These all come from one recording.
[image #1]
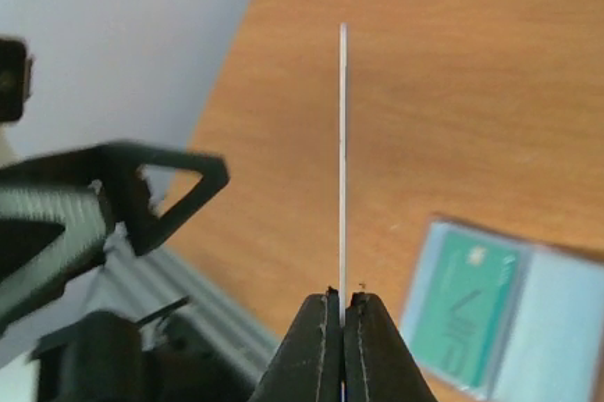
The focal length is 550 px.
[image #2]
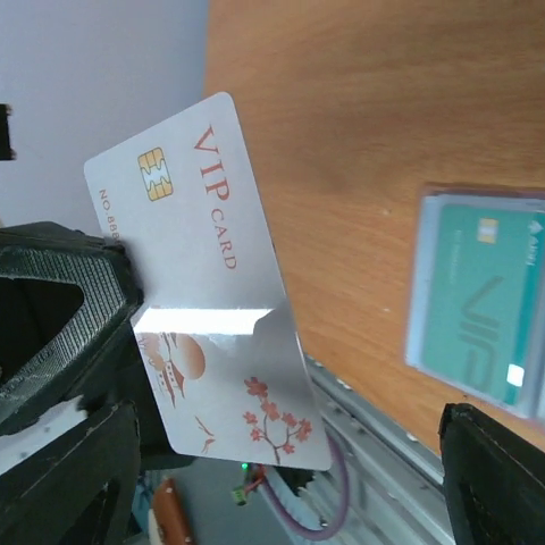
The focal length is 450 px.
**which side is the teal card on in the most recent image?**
Right

